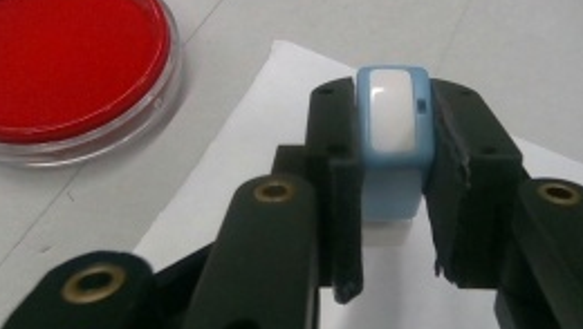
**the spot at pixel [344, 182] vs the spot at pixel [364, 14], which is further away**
The spot at pixel [364, 14]

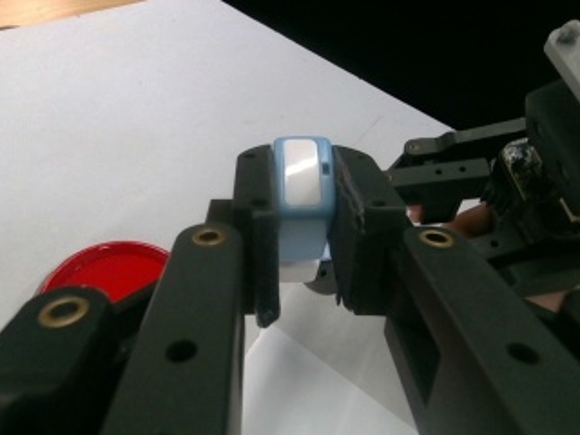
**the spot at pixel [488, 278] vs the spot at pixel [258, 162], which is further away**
The spot at pixel [258, 162]

